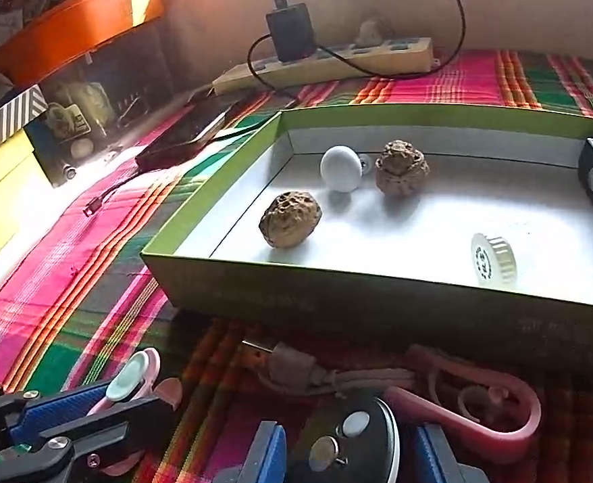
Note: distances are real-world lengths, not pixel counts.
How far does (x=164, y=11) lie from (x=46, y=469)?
0.64 m

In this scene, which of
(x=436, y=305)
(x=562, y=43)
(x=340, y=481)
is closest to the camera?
(x=340, y=481)

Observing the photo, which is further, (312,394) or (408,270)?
(408,270)

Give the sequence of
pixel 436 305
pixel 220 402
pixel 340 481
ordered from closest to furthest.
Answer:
pixel 340 481 → pixel 436 305 → pixel 220 402

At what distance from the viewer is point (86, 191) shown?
1.298 feet

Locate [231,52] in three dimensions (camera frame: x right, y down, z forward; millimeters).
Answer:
(-103, -292, 587)

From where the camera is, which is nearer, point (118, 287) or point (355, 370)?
point (355, 370)

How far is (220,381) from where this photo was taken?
156 mm

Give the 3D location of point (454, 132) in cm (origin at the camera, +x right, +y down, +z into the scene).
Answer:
(9.0, -6.8, 22.9)

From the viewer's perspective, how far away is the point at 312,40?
46.4cm

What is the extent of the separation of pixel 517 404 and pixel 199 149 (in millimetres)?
324

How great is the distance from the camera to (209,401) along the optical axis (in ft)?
0.49

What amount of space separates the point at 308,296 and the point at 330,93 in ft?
1.01

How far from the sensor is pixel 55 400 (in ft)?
0.43

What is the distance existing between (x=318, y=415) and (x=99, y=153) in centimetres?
50.4

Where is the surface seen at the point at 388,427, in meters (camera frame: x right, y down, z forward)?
(0.024, 0.048, 0.098)

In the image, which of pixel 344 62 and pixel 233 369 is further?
pixel 344 62

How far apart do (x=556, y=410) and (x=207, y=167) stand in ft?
0.95

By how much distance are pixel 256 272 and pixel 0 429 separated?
4.75 inches

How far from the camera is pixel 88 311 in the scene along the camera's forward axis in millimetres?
226

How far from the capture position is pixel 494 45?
1.473ft

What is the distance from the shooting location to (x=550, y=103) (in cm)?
28.9

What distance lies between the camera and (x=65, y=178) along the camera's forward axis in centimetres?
46.9
